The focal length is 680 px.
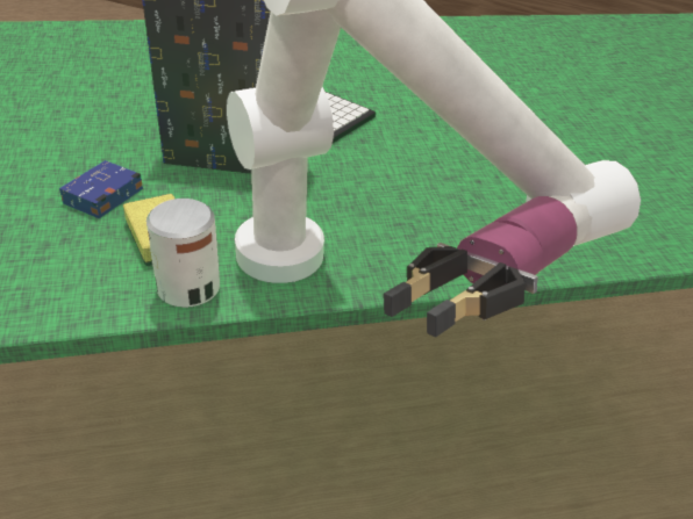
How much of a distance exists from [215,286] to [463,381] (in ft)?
3.795

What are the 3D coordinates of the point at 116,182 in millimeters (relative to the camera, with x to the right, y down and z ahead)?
(-317, -106, 949)

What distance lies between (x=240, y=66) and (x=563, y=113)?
0.638 metres

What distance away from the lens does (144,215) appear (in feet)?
2.918

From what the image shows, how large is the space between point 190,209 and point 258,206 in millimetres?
82

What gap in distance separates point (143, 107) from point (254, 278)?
1.603 feet

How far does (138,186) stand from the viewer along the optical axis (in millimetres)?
977

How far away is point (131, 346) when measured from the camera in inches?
30.90

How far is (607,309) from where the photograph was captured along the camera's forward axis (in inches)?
82.08

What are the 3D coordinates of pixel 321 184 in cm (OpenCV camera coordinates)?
(-3.8, -11.4, 102.7)

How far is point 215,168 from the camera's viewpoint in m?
1.037

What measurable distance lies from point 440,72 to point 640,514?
1332mm

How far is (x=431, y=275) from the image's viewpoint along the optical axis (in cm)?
65.1

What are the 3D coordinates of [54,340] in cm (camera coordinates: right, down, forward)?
(-32.1, 8.9, 75.6)

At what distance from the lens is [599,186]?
0.746 meters

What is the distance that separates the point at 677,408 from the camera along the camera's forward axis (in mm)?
1799

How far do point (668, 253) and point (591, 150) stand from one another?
279 millimetres

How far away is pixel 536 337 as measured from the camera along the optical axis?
6.475ft
